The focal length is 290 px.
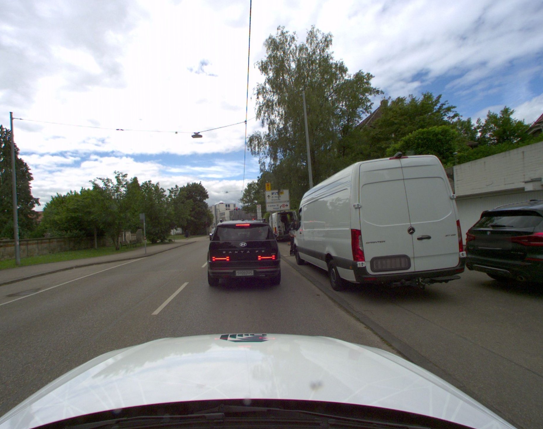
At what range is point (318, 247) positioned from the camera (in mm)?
7675

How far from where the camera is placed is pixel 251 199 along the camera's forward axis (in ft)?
214

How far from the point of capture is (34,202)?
44879mm

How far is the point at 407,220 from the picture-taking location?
5.34 meters

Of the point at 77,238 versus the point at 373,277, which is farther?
the point at 77,238

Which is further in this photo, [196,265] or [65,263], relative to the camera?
[65,263]

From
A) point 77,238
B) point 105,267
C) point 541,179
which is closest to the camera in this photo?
point 541,179

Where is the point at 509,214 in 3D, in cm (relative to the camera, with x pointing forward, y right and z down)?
(660, 491, 1)

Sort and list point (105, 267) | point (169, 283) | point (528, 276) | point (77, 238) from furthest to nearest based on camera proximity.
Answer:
1. point (77, 238)
2. point (105, 267)
3. point (169, 283)
4. point (528, 276)

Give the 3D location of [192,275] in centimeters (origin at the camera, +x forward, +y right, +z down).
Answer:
(891, -257, 194)

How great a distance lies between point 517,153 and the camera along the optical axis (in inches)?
417

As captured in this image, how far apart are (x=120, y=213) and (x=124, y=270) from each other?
486 inches

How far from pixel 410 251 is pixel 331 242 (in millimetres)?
1648

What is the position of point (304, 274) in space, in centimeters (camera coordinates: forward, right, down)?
(881, 96, 180)

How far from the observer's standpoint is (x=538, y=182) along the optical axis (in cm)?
989

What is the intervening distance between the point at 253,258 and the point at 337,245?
1.91 m

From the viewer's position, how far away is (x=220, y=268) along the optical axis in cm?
668

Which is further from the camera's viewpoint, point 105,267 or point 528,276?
point 105,267

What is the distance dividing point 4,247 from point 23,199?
35635 mm

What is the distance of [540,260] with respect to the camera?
200 inches

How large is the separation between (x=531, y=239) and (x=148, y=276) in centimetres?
936

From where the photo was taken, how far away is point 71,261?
15.7 metres

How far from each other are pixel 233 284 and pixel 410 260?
3.75 meters
